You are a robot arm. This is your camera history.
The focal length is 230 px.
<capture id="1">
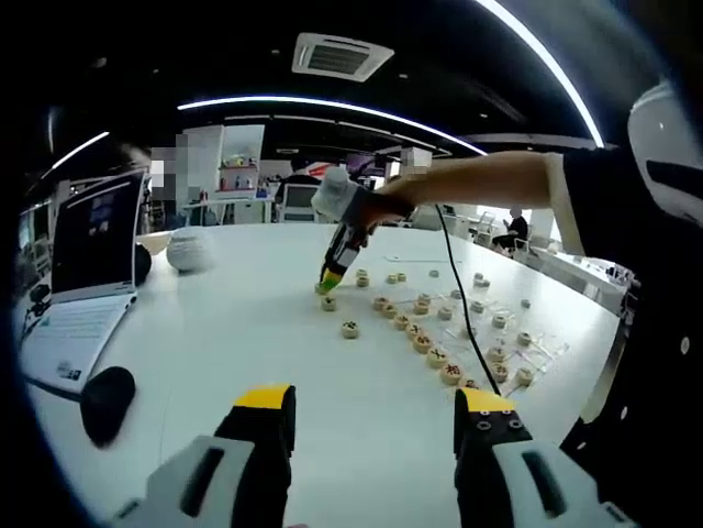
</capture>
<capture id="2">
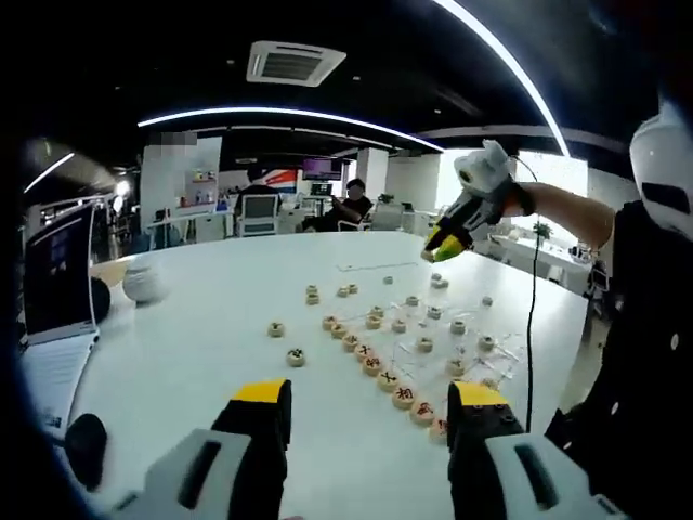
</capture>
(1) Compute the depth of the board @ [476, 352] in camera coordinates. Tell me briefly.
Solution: From the lens, the board @ [476, 352] is about 31.1 cm away.
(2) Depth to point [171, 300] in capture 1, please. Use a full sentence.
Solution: In camera coordinates, point [171, 300] in capture 1 has a depth of 30.0 cm.
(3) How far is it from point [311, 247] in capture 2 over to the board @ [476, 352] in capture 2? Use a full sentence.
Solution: The real-world distance between point [311, 247] in capture 2 and the board @ [476, 352] in capture 2 is approximately 69.1 cm.
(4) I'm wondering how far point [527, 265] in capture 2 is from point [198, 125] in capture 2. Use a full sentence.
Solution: Point [198, 125] in capture 2 and point [527, 265] in capture 2 are 616.0 cm apart.
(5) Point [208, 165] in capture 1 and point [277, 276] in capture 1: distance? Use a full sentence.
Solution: Point [208, 165] in capture 1 and point [277, 276] in capture 1 sit about 469.9 cm from each other.
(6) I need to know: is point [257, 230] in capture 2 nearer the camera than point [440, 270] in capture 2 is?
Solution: no
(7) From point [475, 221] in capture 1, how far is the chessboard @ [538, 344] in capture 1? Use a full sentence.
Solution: Taking depth into account, point [475, 221] in capture 1 and the chessboard @ [538, 344] in capture 1 are 460.2 cm apart.
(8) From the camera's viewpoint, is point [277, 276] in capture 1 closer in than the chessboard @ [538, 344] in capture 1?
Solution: no
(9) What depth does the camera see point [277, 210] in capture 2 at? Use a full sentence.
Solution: The z-distance from the camera to point [277, 210] in capture 2 is 256.7 cm.
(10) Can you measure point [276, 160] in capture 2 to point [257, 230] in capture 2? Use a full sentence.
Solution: Measured point to point, point [276, 160] in capture 2 and point [257, 230] in capture 2 are 397.9 cm apart.
